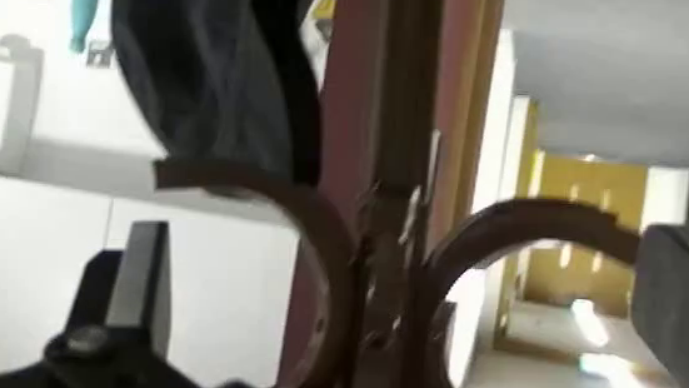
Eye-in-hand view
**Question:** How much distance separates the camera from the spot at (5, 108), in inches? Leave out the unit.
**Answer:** 102.2

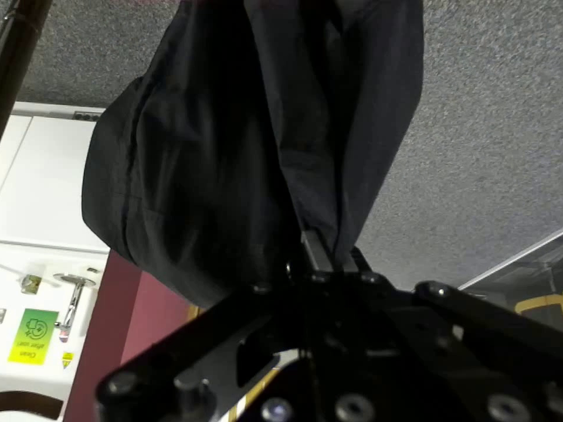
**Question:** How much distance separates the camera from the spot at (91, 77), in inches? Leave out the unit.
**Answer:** 77.0

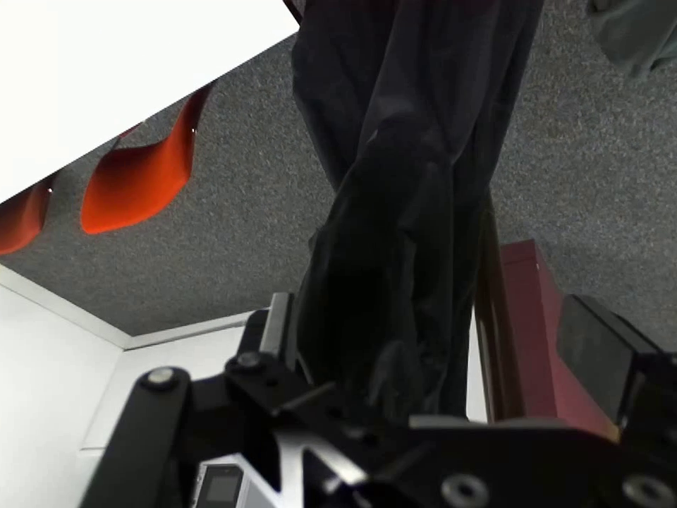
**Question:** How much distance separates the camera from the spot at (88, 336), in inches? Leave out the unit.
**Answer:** 137.3

